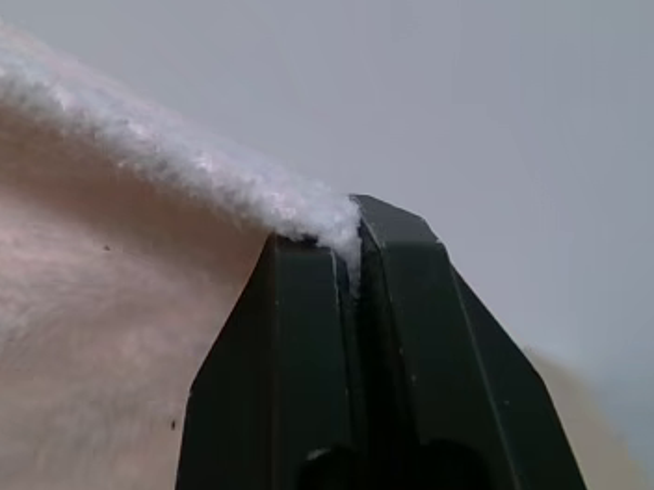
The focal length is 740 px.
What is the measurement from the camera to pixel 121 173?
0.266 ft

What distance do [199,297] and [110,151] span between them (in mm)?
28

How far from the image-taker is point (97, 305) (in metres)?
0.101

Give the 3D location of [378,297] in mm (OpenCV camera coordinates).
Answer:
(5, 5, 77)

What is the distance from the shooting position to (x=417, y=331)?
7.1 centimetres

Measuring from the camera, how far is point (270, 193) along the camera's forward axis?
84mm

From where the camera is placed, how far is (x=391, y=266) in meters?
0.078

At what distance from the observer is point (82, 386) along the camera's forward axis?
10.9 cm

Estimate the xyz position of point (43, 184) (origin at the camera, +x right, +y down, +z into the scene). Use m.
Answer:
(-0.034, -0.007, 0.086)

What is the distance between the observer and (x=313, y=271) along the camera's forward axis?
78 mm

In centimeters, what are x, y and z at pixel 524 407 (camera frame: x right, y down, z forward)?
(1.8, 1.5, 6.9)

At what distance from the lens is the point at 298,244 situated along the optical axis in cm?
8.2

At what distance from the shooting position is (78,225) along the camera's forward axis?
9.2 centimetres
